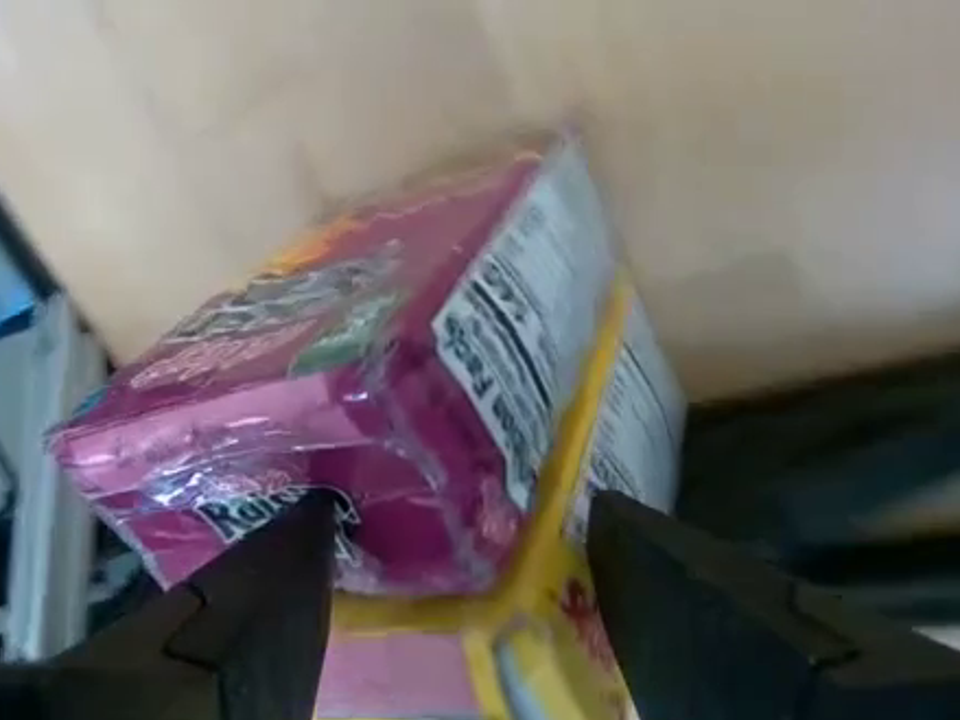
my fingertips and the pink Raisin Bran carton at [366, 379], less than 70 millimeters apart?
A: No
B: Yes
B
